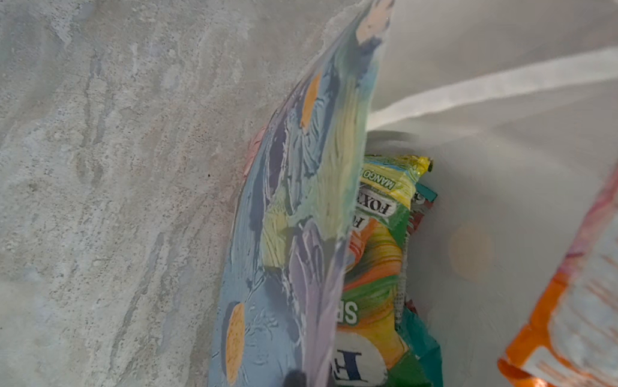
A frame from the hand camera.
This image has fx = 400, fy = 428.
- i need the depth for the spot at pixel [202, 63]
- Approximately 0.344 m.
- Checking: how far is the spot at pixel [32, 196] from my camera right now?
- Approximately 0.294 m.
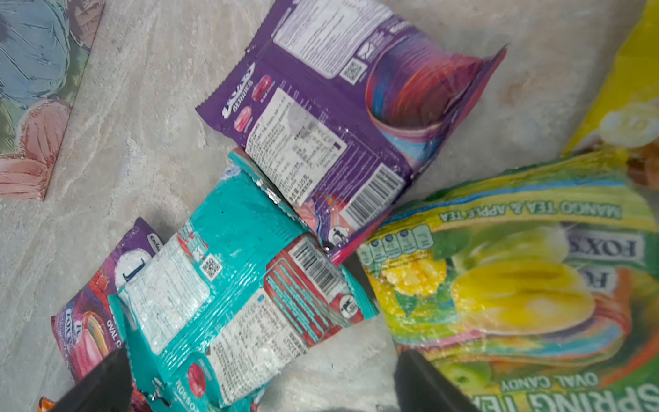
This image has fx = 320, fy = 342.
- i need the depth for the spot at pixel [181, 105]
- Approximately 0.251 m.
- Checking: how far is the spot at pixel [44, 77] from my camera right now?
- Approximately 0.247 m.
